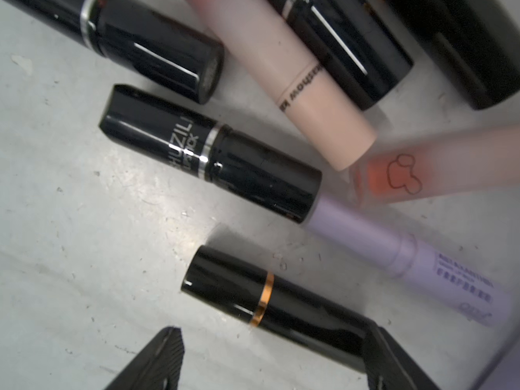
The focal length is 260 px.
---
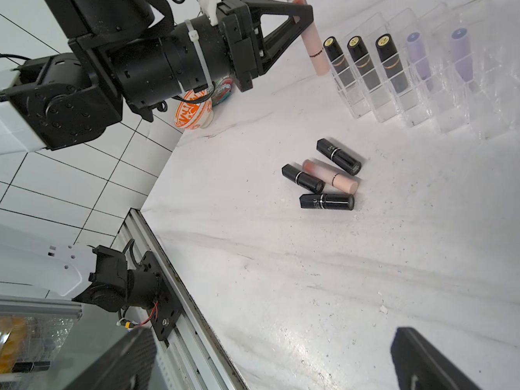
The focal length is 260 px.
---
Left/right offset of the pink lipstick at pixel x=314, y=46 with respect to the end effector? Approximately 4.4 cm right.
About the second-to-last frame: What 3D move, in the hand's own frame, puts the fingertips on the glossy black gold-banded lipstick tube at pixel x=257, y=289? 0.6 cm left, 1.4 cm up and 0.9 cm forward in the gripper frame.
